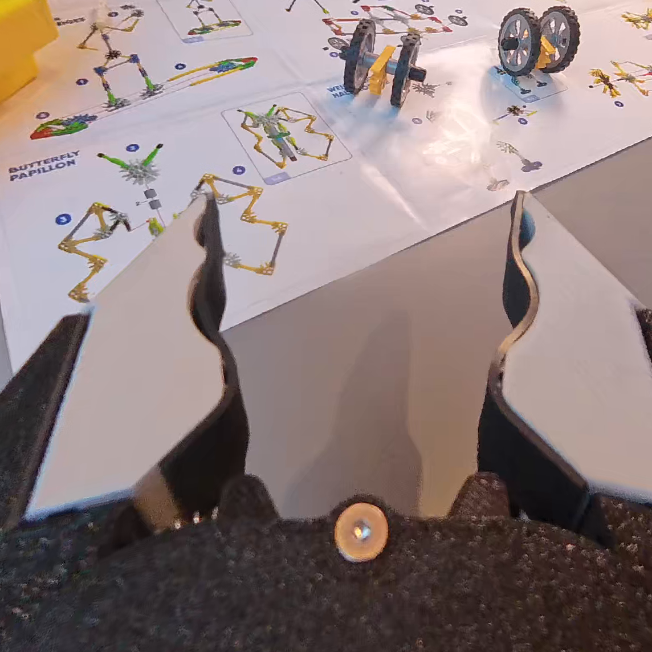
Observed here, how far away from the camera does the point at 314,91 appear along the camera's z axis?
0.284 meters

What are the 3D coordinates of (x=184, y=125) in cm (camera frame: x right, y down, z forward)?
(-8.3, -12.3, 26.4)

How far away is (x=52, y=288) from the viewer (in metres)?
0.216

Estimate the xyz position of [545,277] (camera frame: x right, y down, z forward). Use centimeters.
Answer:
(4.7, -1.2, 9.3)

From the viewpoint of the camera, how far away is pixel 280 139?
10.31 inches

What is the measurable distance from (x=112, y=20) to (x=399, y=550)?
0.387 meters

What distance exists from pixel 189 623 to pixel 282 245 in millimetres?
191

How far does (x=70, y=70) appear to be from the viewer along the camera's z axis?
28.4cm

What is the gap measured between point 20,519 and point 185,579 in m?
0.025

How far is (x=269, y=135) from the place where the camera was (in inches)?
10.35

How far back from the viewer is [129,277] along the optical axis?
0.102m

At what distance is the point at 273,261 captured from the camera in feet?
0.738

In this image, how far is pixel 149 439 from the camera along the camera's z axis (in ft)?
0.240

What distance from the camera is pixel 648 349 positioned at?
0.077 metres

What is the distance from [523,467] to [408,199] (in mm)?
197

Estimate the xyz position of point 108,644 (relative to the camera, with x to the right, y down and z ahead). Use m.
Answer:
(-0.020, 0.029, 0.053)
